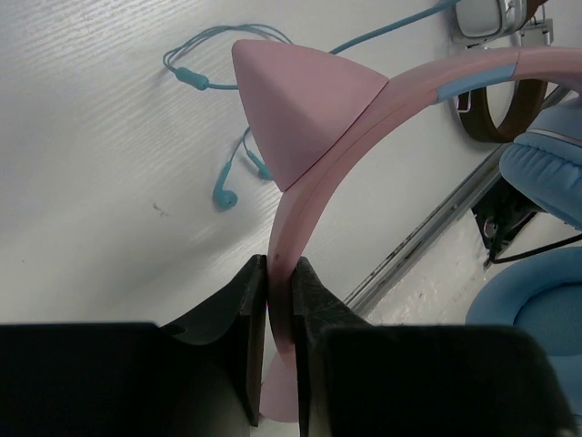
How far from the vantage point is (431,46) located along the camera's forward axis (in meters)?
0.37

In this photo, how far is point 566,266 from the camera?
160 mm

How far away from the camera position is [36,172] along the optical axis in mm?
220

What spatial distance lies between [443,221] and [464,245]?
55 millimetres

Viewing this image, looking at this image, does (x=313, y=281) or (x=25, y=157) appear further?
(x=25, y=157)

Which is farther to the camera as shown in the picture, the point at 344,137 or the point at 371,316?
the point at 371,316

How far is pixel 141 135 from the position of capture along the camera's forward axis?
0.812 ft

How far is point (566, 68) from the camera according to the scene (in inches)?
4.40

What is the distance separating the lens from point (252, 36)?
275 millimetres

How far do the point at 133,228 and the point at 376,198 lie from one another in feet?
0.77

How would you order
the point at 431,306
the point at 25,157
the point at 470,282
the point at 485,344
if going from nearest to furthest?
the point at 485,344
the point at 25,157
the point at 431,306
the point at 470,282

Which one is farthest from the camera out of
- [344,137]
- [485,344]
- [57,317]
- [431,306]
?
[431,306]

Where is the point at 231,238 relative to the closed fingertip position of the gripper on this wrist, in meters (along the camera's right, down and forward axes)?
(-0.046, -0.004, 0.145)

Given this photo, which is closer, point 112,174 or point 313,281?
point 313,281

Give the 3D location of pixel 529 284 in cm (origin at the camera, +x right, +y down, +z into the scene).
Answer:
(11.4, 2.9, 17.0)

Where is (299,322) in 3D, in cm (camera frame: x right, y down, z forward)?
(0.1, 2.2, 8.0)

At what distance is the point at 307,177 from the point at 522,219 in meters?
0.51

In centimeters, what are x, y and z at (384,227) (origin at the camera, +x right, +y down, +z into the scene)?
(9.7, 0.4, 38.1)

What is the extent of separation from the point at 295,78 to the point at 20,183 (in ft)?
0.65

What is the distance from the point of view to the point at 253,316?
96mm

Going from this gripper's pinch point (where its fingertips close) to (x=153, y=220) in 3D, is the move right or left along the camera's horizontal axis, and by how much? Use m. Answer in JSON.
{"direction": "left", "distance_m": 0.097}

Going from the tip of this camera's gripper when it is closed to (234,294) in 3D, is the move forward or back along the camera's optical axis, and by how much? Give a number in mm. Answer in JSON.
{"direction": "back", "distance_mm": 49}

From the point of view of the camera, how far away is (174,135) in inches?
10.17

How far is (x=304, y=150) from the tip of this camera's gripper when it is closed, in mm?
55

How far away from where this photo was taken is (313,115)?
109mm

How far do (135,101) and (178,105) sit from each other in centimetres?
2.9

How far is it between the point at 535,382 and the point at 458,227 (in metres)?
0.45
